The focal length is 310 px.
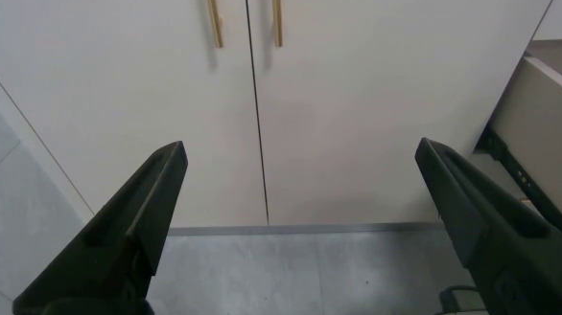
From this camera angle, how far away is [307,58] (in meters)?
0.446

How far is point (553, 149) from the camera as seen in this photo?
0.444 metres

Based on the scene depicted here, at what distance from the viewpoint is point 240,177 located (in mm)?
604

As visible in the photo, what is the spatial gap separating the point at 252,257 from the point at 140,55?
523 millimetres

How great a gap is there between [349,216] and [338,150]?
0.657 ft

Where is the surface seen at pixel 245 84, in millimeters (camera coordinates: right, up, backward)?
(-55, 110, -472)

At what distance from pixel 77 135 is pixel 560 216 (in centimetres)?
76.2

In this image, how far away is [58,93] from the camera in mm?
475

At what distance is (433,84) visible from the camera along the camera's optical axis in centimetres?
48.0

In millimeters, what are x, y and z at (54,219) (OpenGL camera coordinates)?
(-451, -124, -607)

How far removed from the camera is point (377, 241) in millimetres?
787

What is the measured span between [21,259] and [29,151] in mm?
192

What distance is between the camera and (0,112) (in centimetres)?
49.8

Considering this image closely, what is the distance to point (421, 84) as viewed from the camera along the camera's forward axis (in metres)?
0.479

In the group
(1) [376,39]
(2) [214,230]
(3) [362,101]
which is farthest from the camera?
(2) [214,230]

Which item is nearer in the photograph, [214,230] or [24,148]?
[24,148]

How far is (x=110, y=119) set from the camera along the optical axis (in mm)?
509

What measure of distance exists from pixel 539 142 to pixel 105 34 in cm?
64.1

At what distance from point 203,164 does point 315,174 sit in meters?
0.211

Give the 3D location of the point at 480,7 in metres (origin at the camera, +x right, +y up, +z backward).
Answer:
(0.258, 0.195, -0.404)

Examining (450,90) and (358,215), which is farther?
(358,215)

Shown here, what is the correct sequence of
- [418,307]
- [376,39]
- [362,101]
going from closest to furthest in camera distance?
[376,39]
[362,101]
[418,307]

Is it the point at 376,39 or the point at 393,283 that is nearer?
the point at 376,39
